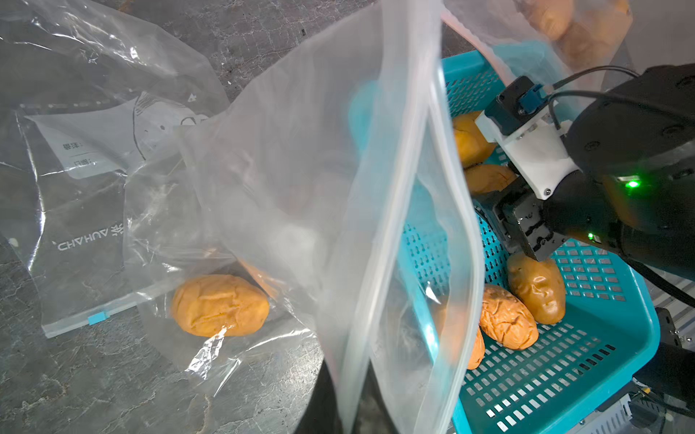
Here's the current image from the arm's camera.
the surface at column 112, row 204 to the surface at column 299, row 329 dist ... 242 millimeters.
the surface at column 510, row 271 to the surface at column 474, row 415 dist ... 168 millimeters.
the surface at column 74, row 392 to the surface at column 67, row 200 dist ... 180 millimeters.
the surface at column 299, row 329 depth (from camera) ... 293 millimeters.
